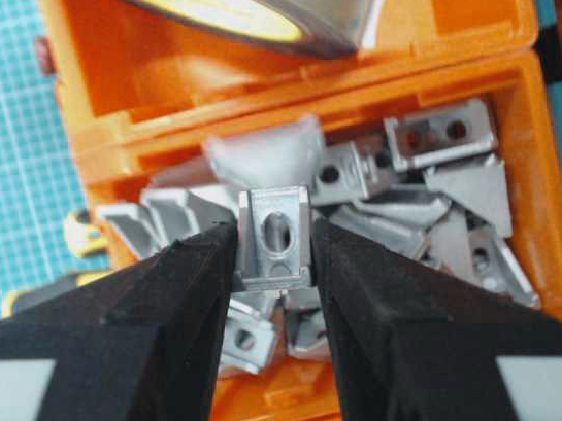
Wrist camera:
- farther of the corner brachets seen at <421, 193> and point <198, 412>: corner brachets seen at <421, 193>
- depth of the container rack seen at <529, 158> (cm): 23.9
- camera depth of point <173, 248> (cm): 12.6
